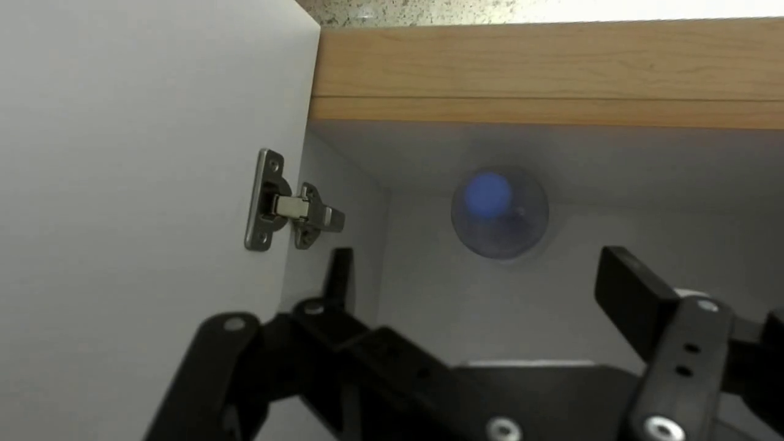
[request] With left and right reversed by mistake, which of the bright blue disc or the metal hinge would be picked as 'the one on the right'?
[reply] the metal hinge
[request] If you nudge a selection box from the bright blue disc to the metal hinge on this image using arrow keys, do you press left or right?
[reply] left
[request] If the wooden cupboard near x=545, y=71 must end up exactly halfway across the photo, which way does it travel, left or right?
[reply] left
